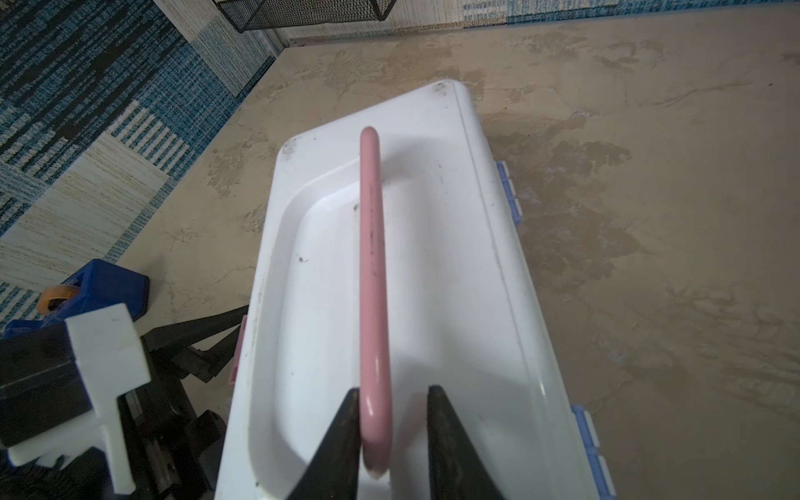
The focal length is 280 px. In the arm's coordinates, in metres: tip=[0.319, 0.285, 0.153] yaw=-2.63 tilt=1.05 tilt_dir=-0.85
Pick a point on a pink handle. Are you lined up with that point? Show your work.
Pink handle: at (376, 377)
Where the gripper would land, going straight down: (403, 409)
Offset right in the picture ≈ 0.004 m
Offset up in the picture ≈ 0.006 m
Picture right, in the arm's axes = (cos(yaw), sin(yaw)) = (cos(-2.63), sin(-2.63)) = (-0.872, -0.490)
Picture up, in the arm's axes = (-sin(yaw), cos(yaw)) = (0.490, -0.872)
Move = offset right * picture right + offset up * picture up = 0.004 * (-0.872, -0.490) + 0.006 * (0.490, -0.872) = (-0.001, -0.007) m
New position = tip + move = (0.319, 0.285) + (-0.001, -0.007) = (0.318, 0.278) m
Distance to move = sqrt((-0.001)^2 + (-0.007)^2) = 0.007 m
Lined up (within 0.02 m)? 0.007 < 0.02, so yes
